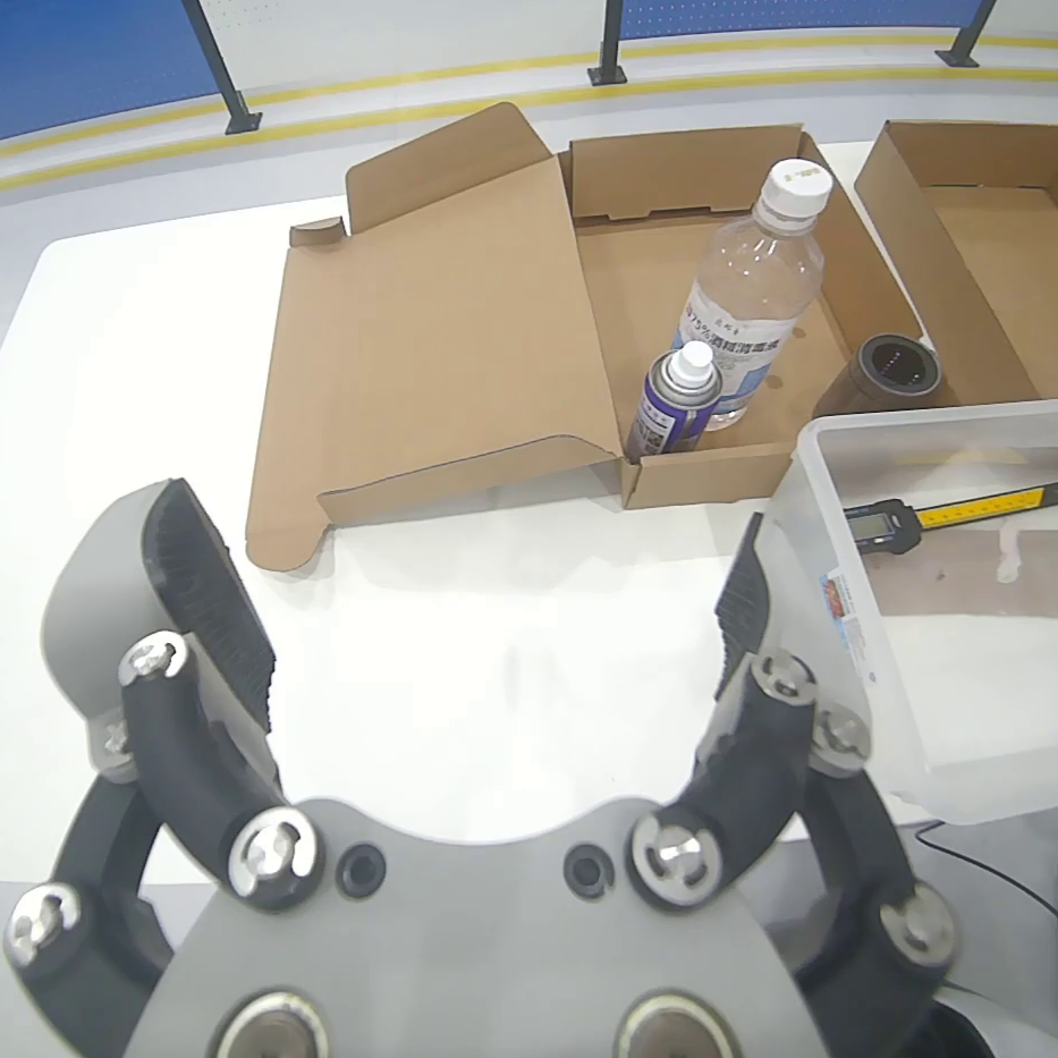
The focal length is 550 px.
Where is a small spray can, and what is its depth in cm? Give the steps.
Location: (674, 412)
Opposite edges: (642, 392), (712, 413)
Span in the image = sqrt((712 - 642)**2 + (413 - 392)**2) = 73 px
Actual span ~ 4.2 cm
Distance = focal length * actual span / span in the image = 550 * 4.2 / 73 = 31.6 cm
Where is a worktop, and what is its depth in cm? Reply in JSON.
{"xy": [135, 340], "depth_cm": 50.3}
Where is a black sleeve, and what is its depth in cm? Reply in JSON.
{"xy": [891, 369], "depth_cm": 34.6}
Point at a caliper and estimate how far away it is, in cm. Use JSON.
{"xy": [963, 510], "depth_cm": 35.0}
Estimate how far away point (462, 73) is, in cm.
213.8
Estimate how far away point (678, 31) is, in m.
2.016
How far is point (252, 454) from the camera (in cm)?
43.1
